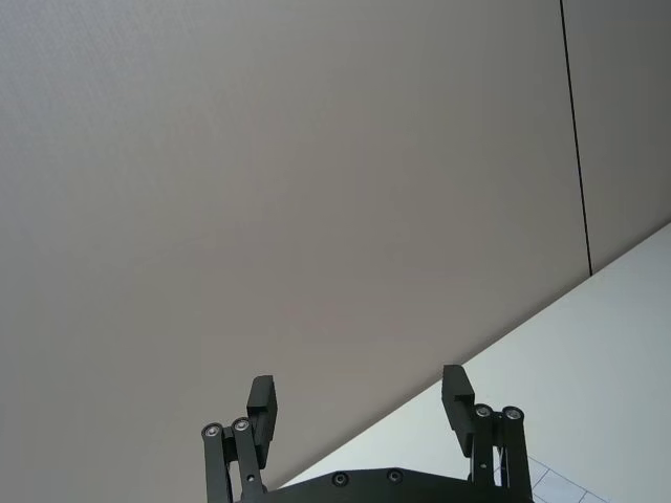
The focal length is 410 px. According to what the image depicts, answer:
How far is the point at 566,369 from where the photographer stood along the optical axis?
365 millimetres

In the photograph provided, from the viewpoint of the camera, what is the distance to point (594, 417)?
31.8 cm

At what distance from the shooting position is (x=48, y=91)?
239 millimetres

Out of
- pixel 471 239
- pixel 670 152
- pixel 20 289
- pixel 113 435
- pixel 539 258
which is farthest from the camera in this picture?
pixel 670 152

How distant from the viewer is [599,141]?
1.761 ft

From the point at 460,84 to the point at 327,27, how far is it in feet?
0.50

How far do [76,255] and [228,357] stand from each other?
13.6cm

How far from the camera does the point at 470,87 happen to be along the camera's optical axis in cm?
40.6

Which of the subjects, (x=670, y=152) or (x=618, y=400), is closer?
(x=618, y=400)

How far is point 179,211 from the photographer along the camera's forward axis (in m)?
0.29

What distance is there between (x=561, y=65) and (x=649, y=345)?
0.32 meters

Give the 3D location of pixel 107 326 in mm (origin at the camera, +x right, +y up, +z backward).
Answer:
(-157, -50, -283)

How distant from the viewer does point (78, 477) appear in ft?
0.97

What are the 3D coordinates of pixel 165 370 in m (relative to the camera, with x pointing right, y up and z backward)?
(-0.128, -0.089, -0.311)

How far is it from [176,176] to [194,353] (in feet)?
0.45

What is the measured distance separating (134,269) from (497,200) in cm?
37.8

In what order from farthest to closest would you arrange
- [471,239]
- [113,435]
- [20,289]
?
[471,239]
[113,435]
[20,289]

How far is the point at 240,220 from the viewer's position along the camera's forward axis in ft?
1.03

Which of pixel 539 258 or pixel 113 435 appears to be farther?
pixel 539 258

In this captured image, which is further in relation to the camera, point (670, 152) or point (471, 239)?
point (670, 152)

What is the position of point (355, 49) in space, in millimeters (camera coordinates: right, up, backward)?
(17, 165, -333)

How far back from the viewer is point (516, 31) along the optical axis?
1.389 ft

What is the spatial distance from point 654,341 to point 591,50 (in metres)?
0.34
